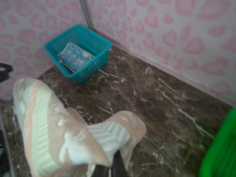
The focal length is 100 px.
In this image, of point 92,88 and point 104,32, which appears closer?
point 92,88

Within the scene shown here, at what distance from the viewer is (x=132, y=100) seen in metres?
0.434

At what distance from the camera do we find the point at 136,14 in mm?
444

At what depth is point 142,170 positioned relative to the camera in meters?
0.316

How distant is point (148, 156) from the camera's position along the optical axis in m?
0.332

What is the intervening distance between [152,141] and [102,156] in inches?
13.18

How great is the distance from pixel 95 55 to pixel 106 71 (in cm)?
14.6

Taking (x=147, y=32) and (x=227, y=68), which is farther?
(x=147, y=32)

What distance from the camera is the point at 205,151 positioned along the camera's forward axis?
32.9 centimetres

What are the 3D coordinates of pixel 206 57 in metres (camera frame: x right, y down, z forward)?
(0.308, -0.100, 0.377)

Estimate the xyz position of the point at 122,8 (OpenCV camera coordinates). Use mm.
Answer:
(18, -351, 469)

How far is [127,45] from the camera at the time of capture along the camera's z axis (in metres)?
0.604

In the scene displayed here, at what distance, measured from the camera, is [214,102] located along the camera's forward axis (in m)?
0.399

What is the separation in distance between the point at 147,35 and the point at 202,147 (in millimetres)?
443

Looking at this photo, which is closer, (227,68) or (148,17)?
(227,68)

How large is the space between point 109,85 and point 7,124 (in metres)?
0.527

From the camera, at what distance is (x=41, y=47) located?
1.851 ft

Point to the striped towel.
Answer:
[54, 130]
